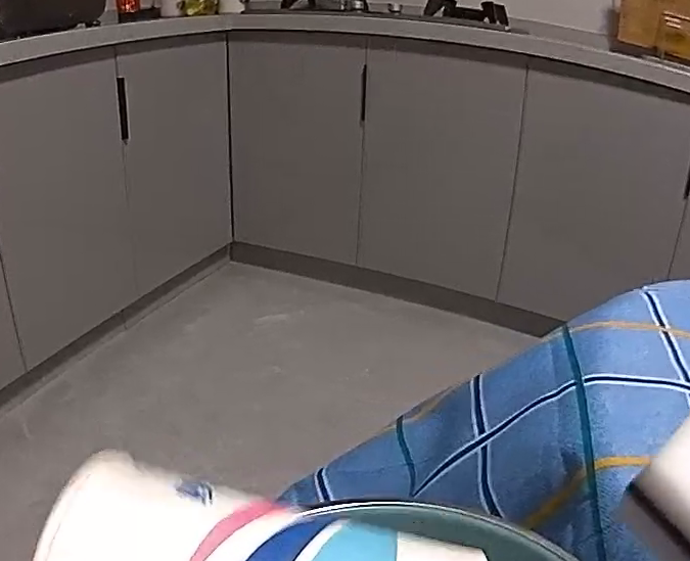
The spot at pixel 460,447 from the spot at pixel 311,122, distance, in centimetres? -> 139.1
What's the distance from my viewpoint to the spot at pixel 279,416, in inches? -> 51.2
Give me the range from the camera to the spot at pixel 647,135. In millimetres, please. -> 1348
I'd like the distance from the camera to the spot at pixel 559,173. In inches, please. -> 58.1
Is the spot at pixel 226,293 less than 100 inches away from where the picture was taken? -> yes
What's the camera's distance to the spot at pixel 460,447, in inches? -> 16.7
